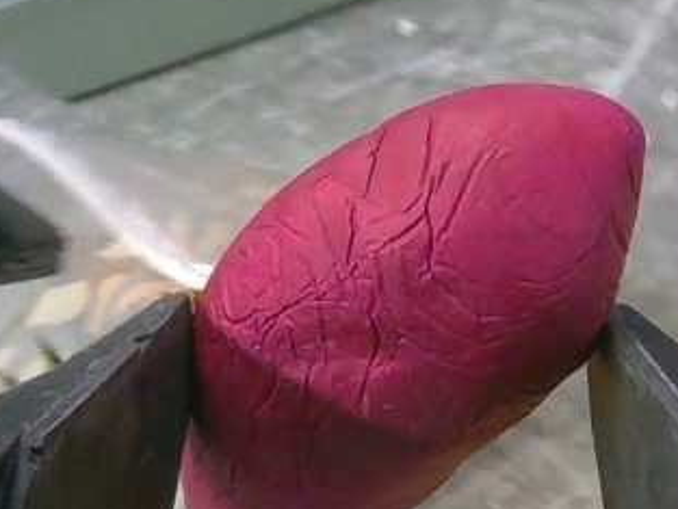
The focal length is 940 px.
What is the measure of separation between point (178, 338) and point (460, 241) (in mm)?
44

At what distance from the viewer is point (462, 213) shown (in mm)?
118

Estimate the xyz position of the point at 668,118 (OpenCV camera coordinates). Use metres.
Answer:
(0.178, -0.074, 0.489)

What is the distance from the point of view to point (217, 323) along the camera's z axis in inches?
5.32

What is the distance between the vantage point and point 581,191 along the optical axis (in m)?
0.118

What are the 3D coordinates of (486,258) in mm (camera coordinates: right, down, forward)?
(19, 0, 118)

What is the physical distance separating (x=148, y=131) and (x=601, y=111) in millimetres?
550

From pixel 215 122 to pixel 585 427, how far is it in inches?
12.59

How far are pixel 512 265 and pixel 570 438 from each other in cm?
33.5

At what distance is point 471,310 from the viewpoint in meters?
0.120

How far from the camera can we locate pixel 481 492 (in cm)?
43.6

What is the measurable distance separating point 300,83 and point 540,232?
0.508m

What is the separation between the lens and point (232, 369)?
133mm

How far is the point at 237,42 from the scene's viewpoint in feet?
2.112

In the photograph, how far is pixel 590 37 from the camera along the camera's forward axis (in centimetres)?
53.4

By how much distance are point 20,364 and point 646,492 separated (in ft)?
1.749

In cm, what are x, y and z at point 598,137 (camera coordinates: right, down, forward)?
(3.4, -1.5, 12.0)

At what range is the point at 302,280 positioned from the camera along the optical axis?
127 millimetres
